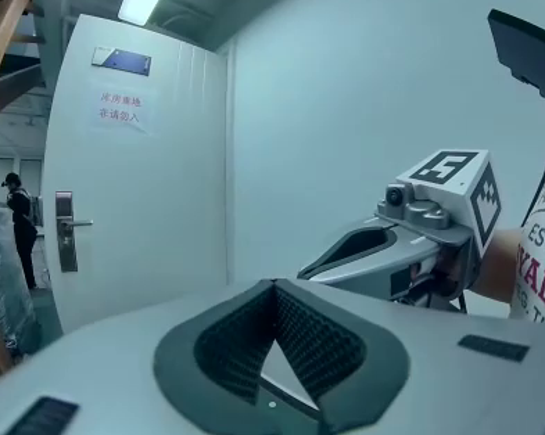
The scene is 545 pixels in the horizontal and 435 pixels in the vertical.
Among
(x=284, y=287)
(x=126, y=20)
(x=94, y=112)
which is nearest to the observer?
(x=284, y=287)

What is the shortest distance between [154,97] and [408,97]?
1.132 metres

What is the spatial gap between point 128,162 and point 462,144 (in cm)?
131.3

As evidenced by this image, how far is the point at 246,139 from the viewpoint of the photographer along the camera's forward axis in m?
1.053

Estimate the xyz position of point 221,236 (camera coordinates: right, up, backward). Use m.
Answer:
(-0.296, -0.112, -1.205)

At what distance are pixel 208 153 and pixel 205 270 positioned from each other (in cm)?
66.3

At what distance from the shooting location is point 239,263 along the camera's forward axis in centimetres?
118.7

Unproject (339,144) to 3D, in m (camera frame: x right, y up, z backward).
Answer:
(0.260, 0.277, -0.755)

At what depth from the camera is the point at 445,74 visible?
0.468 m

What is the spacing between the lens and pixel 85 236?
746mm

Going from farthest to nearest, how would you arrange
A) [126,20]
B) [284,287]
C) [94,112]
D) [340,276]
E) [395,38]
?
[126,20]
[94,112]
[395,38]
[340,276]
[284,287]

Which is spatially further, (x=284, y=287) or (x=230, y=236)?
(x=230, y=236)

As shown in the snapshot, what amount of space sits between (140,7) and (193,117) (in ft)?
2.632

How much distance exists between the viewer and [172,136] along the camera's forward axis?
37.63 inches

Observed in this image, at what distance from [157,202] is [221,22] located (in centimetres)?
135.7

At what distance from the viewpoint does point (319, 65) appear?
2.437 feet

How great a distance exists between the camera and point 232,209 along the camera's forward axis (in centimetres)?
117.5

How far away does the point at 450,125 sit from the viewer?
1.655 feet

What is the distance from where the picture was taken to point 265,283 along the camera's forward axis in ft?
0.355

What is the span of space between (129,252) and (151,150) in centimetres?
50.2

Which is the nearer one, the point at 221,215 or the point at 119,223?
the point at 119,223

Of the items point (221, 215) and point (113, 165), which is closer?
point (113, 165)

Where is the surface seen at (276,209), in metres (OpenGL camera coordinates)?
(0.020, 0.035, -0.982)
